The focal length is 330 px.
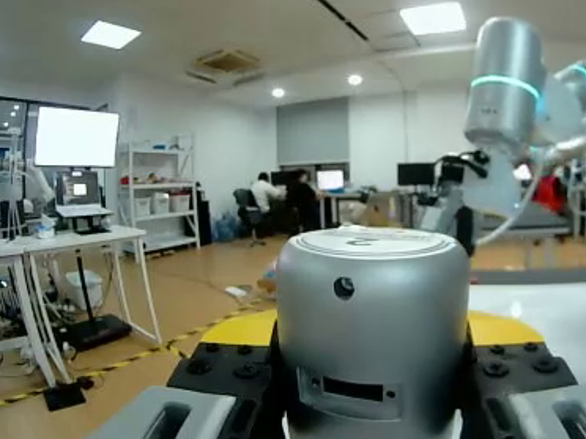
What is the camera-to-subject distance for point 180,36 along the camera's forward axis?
3.22 metres

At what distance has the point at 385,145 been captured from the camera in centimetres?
498.5

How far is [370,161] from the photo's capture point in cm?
513.2

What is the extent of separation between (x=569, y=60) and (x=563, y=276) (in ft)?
14.25

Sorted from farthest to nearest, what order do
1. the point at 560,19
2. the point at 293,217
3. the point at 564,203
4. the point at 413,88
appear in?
1. the point at 293,217
2. the point at 413,88
3. the point at 564,203
4. the point at 560,19

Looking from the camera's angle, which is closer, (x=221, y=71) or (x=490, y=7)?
(x=490, y=7)

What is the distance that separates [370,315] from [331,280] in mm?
11

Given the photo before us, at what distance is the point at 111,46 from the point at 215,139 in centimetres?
243.8

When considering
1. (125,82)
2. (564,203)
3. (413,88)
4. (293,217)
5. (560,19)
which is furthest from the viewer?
(293,217)

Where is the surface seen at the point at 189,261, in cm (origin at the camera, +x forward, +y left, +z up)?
(410.5, 132.6, -55.9)

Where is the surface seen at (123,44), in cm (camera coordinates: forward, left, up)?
(317.8, 212.9, 187.2)

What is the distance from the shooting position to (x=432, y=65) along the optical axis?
3.89m

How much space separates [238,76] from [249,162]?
1640 millimetres

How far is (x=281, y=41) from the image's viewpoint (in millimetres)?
3464

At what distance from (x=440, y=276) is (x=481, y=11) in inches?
139.38

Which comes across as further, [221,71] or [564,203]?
[221,71]

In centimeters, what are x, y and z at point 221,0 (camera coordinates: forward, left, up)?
(252.7, 77.4, 191.1)

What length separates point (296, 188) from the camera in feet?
17.50

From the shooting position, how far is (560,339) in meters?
0.35

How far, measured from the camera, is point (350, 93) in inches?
200.62

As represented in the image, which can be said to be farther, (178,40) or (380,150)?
(380,150)

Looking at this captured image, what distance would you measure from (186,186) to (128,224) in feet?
3.77

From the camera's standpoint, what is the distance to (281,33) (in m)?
3.25
